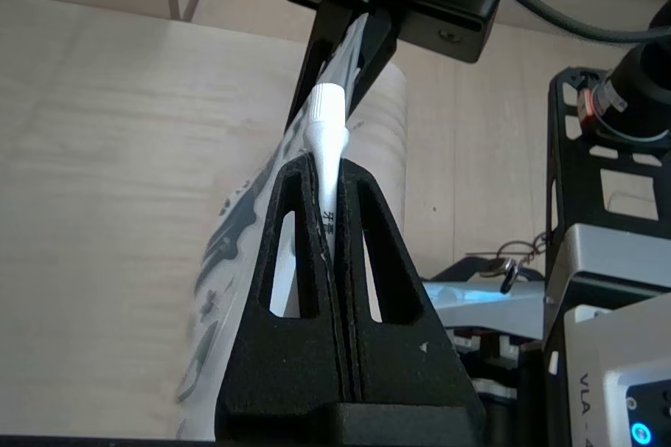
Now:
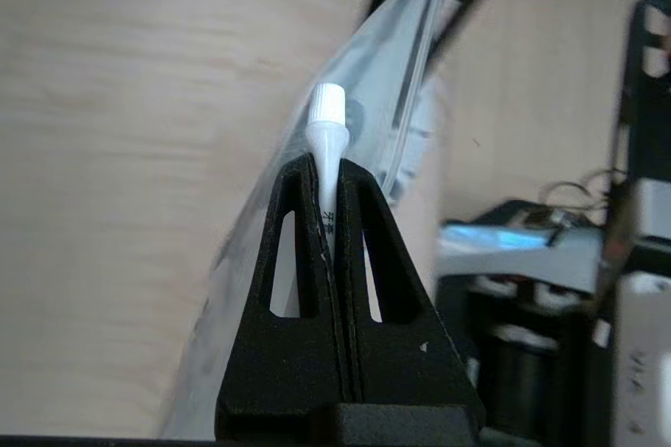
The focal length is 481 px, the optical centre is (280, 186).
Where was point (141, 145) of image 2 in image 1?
[147, 190]
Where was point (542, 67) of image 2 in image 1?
[486, 139]
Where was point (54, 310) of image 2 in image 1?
[71, 332]
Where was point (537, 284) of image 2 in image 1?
[499, 336]
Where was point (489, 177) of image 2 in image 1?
[447, 239]
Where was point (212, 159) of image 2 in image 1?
[209, 201]
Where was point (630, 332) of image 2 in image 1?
[576, 358]
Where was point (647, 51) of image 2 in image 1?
[568, 119]
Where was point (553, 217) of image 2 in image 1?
[505, 264]
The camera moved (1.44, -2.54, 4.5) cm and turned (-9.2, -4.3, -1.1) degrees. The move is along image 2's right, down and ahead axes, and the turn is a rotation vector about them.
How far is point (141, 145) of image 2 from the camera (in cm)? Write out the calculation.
Same point in image 1: (147, 190)
Lens distortion: small
Corrected for the turn = (147, 190) rotated by (9.2, 4.3, 1.1) degrees = (185, 111)
Shift in x = 185 - 141 = 44 px
Pixels from centre = 185 - 280 = -95 px
Depth = (focal length * move right - pixels from centre * move ahead) / shift = (481 * 1.44 - (-95) * 4.5) / 44 = (692.64 - (-427.5)) / 44 = 1120.14 / 44 = 25.5 cm
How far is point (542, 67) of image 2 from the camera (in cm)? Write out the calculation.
Same point in image 1: (486, 139)
Lens distortion: small
Corrected for the turn = (486, 139) rotated by (9.2, 4.3, 1.1) degrees = (539, 60)
Shift in y = 60 - 67 = -7 px, too small to triangulate
Depth by eye ~ 114.1 cm
